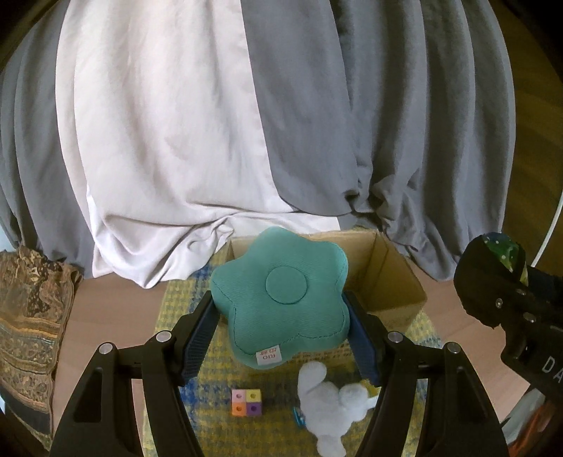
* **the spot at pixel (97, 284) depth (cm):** 42
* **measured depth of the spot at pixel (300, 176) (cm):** 46
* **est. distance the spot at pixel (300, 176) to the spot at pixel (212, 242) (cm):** 25
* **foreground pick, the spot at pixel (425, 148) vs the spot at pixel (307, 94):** spot at pixel (307, 94)
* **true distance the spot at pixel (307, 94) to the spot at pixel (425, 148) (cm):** 33
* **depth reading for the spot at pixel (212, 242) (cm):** 50
